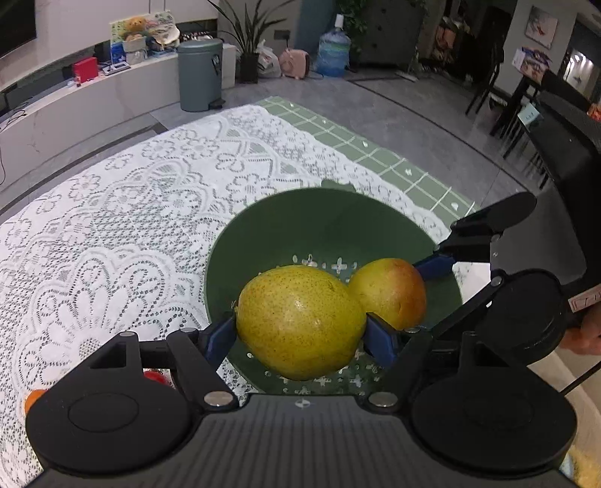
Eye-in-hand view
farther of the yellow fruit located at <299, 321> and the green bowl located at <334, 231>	green bowl
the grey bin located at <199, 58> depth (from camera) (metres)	1.115
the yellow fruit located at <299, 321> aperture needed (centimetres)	6.3
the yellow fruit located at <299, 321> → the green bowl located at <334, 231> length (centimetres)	17.1
